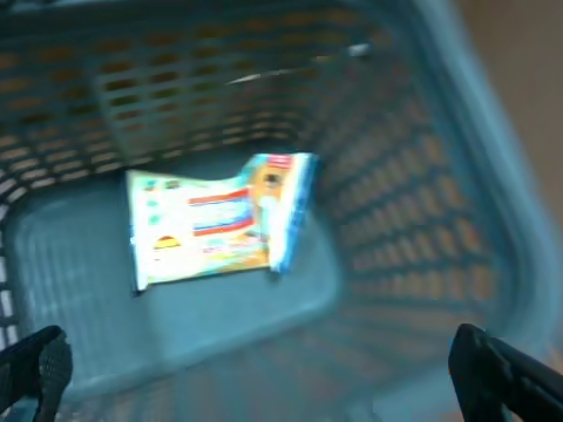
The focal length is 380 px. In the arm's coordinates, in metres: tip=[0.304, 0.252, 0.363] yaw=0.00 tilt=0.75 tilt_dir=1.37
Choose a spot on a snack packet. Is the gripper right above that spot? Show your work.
Snack packet: at (211, 226)
Where the gripper would land: (202, 324)
Offset right in the picture ≈ 0.005 m
Offset up in the picture ≈ 0.109 m
Picture right, in the arm's axes = (cos(yaw), sin(yaw)) = (cos(0.00), sin(0.00)) = (1.000, 0.000)
Picture up, in the arm's axes = (-sin(yaw), cos(yaw)) = (0.000, 1.000)
Move = offset right * picture right + offset up * picture up = 0.005 * (1.000, 0.000) + 0.109 * (0.000, 1.000) = (0.005, 0.109) m
Target = tip + move = (0.304, 0.252) + (0.005, 0.109) = (0.309, 0.361) m
Length of the move = sqrt(0.005^2 + 0.109^2) = 0.109 m
Lined up (within 0.02 m)? 0.109 >= 0.02, so no
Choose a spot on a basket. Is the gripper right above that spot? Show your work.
Basket: at (53, 95)
Where the gripper would land: (202, 324)
Offset right in the picture ≈ -0.127 m
Offset up in the picture ≈ 0.166 m
Picture right, in the arm's axes = (cos(yaw), sin(yaw)) = (cos(0.00), sin(0.00)) = (1.000, 0.000)
Picture up, in the arm's axes = (-sin(yaw), cos(yaw)) = (0.000, 1.000)
Move = offset right * picture right + offset up * picture up = -0.127 * (1.000, 0.000) + 0.166 * (0.000, 1.000) = (-0.127, 0.166) m
Target = tip + move = (0.304, 0.252) + (-0.127, 0.166) = (0.177, 0.418) m
Length of the move = sqrt((-0.127)^2 + 0.166^2) = 0.209 m
Lined up (within 0.02 m)? 0.209 >= 0.02, so no
